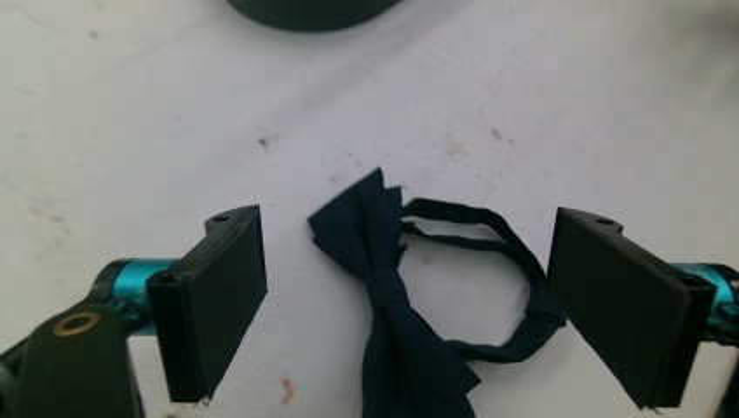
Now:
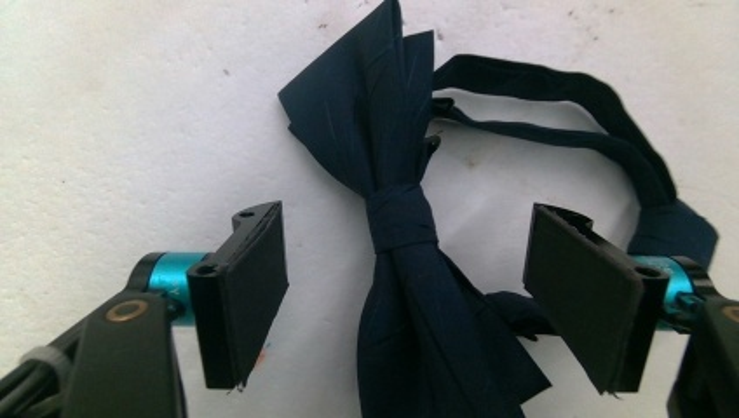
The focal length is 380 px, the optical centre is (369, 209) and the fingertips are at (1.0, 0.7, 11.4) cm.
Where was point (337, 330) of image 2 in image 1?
[346, 373]
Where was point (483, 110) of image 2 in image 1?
[432, 229]
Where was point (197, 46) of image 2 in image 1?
[254, 189]
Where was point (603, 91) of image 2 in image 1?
[499, 218]
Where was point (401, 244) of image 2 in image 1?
[388, 302]
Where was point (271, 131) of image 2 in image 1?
[300, 241]
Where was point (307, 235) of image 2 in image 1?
[325, 309]
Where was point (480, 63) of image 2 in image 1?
[428, 202]
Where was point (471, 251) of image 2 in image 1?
[431, 315]
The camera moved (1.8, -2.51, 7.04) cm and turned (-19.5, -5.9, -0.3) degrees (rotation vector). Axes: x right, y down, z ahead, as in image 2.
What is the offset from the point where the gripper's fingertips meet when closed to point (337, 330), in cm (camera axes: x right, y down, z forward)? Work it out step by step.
In image 1: (346, 373)
Lens distortion: small
Corrected for the turn = (346, 373) rotated by (19.5, 5.9, 0.3) degrees = (385, 234)
Disparity in y = 234 - 330 = -96 px
Pixels from centre = 234 - 209 = 25 px
Depth = (focal length * move down - pixels from centre * move ahead) / disparity = (380 * (-2.51) - 25 * 7.04) / (-96) = (-953.8 - 176) / (-96) = -1129.8 / (-96) = 11.8 cm
Right of the camera = (x - centre x) * depth / focal length = (337 - 369) * 11.8 / 380 = -1.0 cm
Down from the camera = (y - centre y) * depth / focal length = (330 - 209) * 11.8 / 380 = 3.8 cm
Offset = (right, down, depth) - fingertips = (-1.0, 3.8, 11.8) - (1.0, 0.7, 11.4) = (-2.0, 3.1, 0.4) cm
Between the fingers? no
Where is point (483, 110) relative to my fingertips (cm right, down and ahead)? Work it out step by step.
In image 1: (432, 229)
Lens distortion: small, but the parallax is too slight for a reliable depth
Estimated depth ~ 12.9 cm
Right of the camera = (x - centre x) * depth / focal length = (483 - 369) * 12.9 / 380 = 3.9 cm
Down from the camera = (y - centre y) * depth / focal length = (110 - 209) * 12.9 / 380 = -3.4 cm
Offset = (right, down, depth) - fingertips = (3.9, -3.4, 12.9) - (1.0, 0.7, 11.4) = (2.9, -4.1, 1.5) cm
Between the fingers? no
